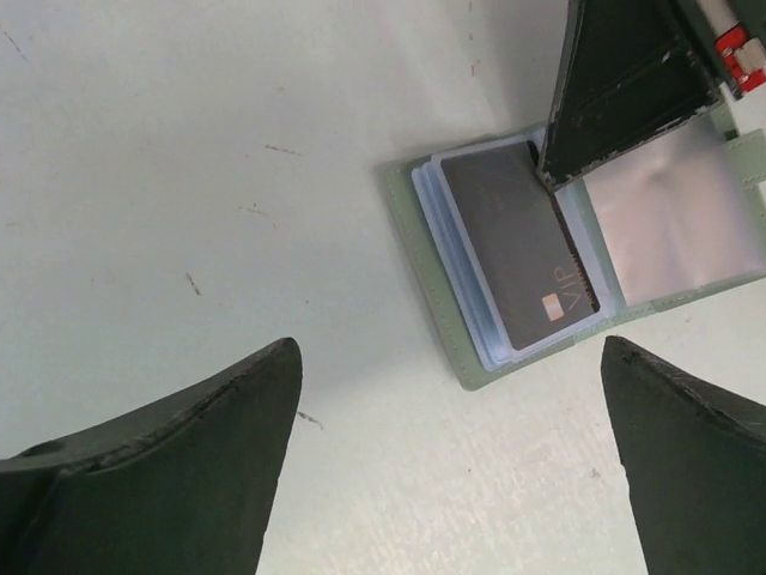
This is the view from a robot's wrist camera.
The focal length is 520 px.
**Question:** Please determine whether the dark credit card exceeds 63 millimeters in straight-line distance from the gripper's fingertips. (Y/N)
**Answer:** Y

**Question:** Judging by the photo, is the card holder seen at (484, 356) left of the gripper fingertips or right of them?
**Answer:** Right

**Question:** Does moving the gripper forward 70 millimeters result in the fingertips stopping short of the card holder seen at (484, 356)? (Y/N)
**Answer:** N

